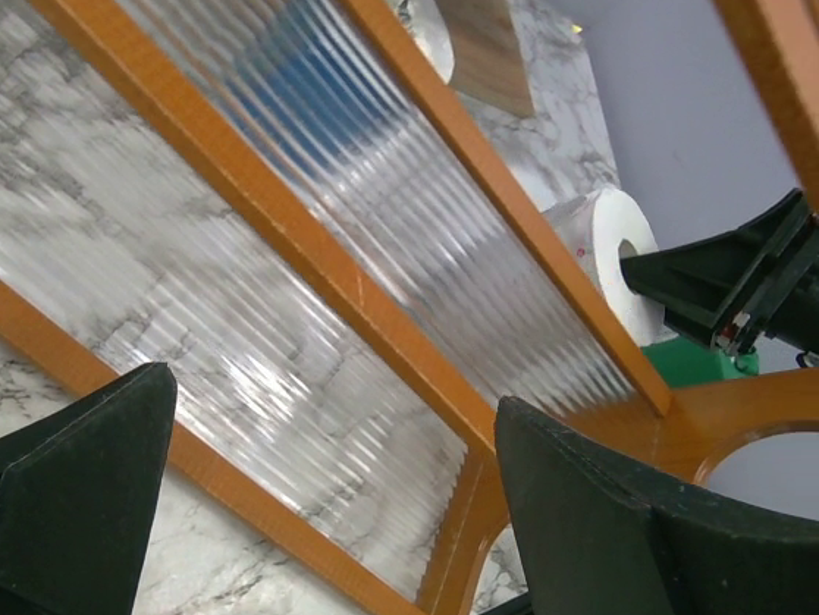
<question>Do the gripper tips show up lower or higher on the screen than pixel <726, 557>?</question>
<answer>Higher</answer>
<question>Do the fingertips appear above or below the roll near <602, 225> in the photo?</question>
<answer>Below</answer>
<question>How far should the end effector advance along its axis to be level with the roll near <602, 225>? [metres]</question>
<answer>About 0.218 metres</answer>
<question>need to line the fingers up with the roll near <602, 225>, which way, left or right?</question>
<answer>Right</answer>
